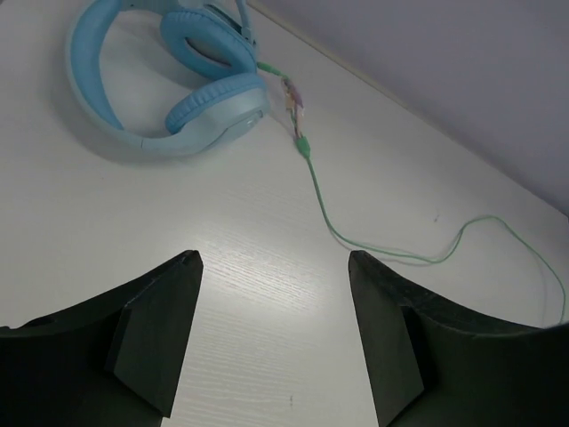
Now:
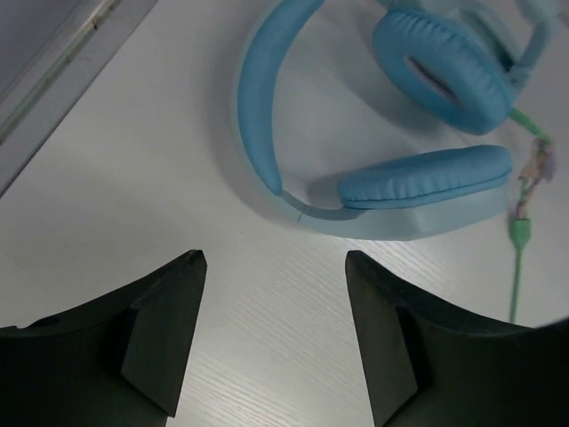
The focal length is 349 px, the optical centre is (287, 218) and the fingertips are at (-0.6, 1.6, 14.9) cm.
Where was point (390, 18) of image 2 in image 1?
[166, 15]
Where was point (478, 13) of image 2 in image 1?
[213, 4]
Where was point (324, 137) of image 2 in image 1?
[147, 104]
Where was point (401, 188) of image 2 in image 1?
[199, 98]
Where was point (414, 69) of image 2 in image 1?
[193, 51]
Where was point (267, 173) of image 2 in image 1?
[107, 115]
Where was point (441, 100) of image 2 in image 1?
[217, 66]
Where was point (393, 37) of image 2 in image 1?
[171, 25]
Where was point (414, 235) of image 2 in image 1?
[217, 127]
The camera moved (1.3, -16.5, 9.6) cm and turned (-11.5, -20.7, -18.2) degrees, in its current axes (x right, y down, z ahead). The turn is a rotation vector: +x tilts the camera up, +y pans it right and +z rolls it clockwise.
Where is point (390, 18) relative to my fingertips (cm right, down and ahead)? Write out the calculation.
In image 1: (166, 15)
Lens distortion: small
With the camera's turn undone = (166, 15) rotated by (11.5, 20.7, 18.2) degrees = (376, -97)
Shift in y = -97 - 18 = -115 px
Pixels from centre = -97 - 218 = -315 px
Depth = (focal length * move down - pixels from centre * move ahead) / shift = (349 * (-16.5) - (-315) * 9.6) / (-115) = (-5758.5 - (-3024)) / (-115) = -2734.5 / (-115) = 23.8 cm
Right of the camera ≈ 7.2 cm
Down from the camera ≈ -13.8 cm
Offset = (right, down, depth) - fingertips = (7.2, -13.8, 23.8) - (-0.6, 1.6, 14.9) = (7.8, -15.4, 8.9) cm
Between the fingers? no
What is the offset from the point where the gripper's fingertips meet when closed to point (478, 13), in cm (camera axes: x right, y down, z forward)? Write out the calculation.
In image 1: (213, 4)
Lens distortion: small
With the camera's turn undone = (213, 4) rotated by (11.5, 20.7, 18.2) degrees = (435, -109)
Shift in y = -109 - 13 = -122 px
Pixels from centre = -109 - 218 = -327 px
Depth = (focal length * move down - pixels from centre * move ahead) / shift = (349 * (-16.5) - (-327) * 9.6) / (-122) = (-5758.5 - (-3139.2)) / (-122) = -2619.3 / (-122) = 21.5 cm
Right of the camera ≈ 12.0 cm
Down from the camera ≈ -12.8 cm
Offset = (right, down, depth) - fingertips = (12.0, -12.8, 21.5) - (-0.6, 1.6, 14.9) = (12.6, -14.4, 6.6) cm
Between the fingers? no
